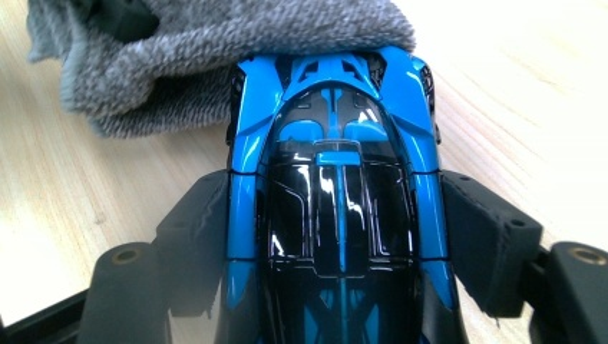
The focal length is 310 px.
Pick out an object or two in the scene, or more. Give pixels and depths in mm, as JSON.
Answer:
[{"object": "blue toy car", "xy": [333, 178], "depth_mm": 79}]

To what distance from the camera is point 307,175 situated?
0.080m

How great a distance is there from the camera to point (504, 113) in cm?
18.4

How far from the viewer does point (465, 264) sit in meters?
0.075

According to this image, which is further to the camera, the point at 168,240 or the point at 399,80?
the point at 399,80

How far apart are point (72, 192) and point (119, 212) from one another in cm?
3.0

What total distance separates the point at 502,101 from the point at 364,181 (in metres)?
0.159

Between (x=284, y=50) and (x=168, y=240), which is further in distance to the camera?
(x=284, y=50)

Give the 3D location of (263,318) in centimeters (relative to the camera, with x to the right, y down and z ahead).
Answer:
(-1.0, 3.6, 7.6)

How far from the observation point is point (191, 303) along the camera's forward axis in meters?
0.067

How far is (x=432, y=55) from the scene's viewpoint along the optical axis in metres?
0.205

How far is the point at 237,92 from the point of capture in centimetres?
9.2

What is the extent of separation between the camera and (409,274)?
0.077 meters

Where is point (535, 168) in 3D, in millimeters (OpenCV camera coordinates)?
(127, -2, 169)

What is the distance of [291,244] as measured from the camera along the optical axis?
0.253ft

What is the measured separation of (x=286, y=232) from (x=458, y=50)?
193 mm

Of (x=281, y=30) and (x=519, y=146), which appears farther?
(x=519, y=146)

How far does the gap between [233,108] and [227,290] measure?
51mm
